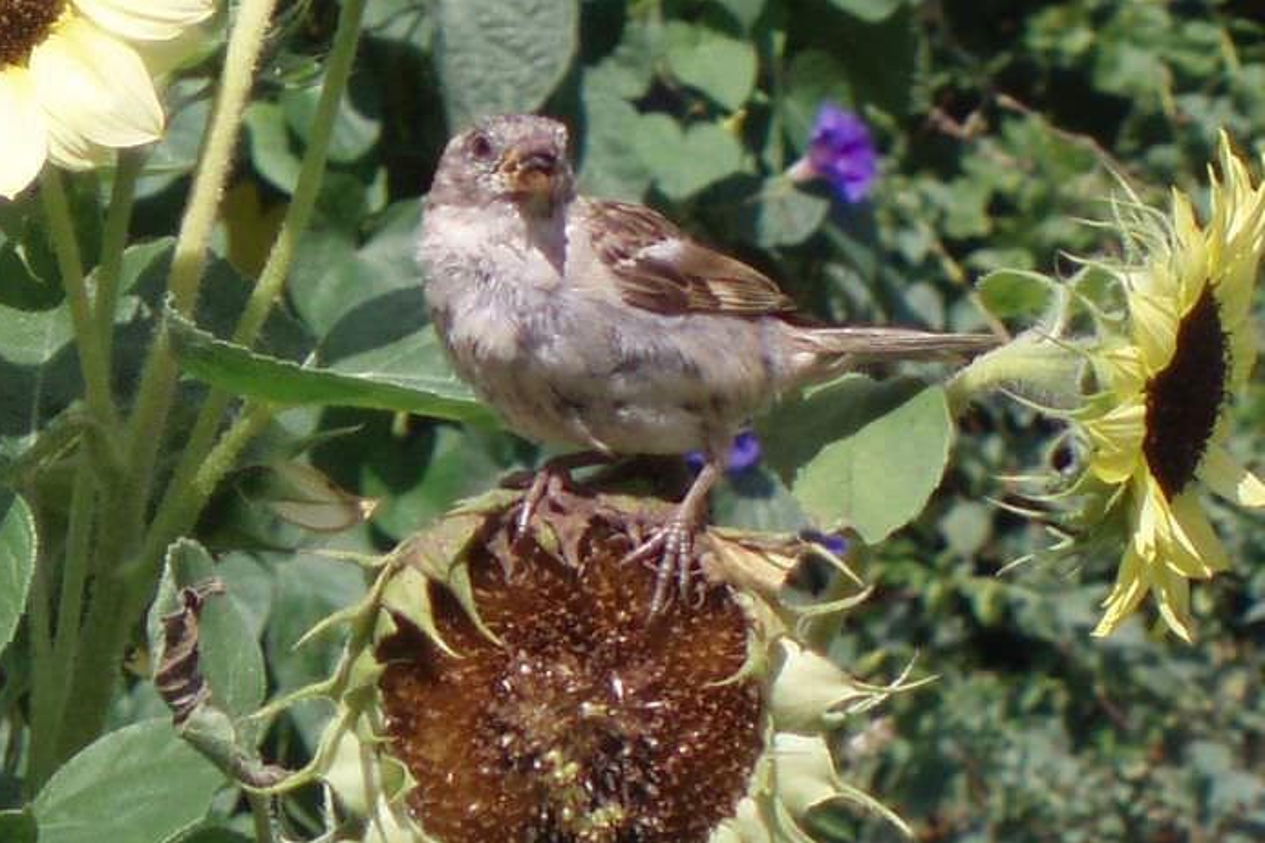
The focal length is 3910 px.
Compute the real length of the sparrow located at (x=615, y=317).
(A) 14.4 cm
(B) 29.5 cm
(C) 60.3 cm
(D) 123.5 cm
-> (A) 14.4 cm
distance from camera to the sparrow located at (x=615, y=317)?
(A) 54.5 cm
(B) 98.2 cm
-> (B) 98.2 cm
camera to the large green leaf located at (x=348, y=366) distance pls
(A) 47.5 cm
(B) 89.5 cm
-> (B) 89.5 cm
